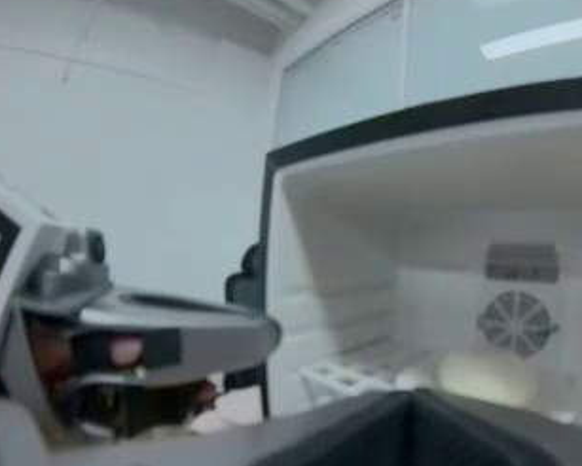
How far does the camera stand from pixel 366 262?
0.343m

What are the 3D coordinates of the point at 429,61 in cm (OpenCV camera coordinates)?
(47.5, -68.2, 92.6)

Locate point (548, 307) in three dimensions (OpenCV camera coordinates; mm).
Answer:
(268, 81, 212)

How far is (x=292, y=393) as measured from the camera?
0.909 ft

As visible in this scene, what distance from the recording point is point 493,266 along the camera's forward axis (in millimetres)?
273

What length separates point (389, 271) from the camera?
1.214ft

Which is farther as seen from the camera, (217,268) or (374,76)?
(217,268)

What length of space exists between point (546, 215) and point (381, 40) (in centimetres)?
130.7

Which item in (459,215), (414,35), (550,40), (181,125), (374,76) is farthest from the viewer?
(181,125)

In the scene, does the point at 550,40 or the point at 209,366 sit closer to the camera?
the point at 209,366

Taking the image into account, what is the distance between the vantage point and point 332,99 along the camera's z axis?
4.712 ft

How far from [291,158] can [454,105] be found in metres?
0.154

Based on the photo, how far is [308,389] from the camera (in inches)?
11.27

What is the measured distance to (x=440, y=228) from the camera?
1.103 ft

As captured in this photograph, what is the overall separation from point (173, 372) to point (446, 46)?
1.223 metres

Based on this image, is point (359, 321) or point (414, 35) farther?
point (414, 35)

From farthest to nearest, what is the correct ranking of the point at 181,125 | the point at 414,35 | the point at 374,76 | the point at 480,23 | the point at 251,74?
the point at 251,74 → the point at 181,125 → the point at 374,76 → the point at 414,35 → the point at 480,23

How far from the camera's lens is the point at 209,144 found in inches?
74.44

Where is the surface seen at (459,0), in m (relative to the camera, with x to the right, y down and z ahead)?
(0.563, -0.954, 0.829)

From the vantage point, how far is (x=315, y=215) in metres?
0.298

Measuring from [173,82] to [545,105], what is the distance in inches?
84.55

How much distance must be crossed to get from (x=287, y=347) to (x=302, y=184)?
0.158m

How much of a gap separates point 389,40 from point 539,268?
1305mm
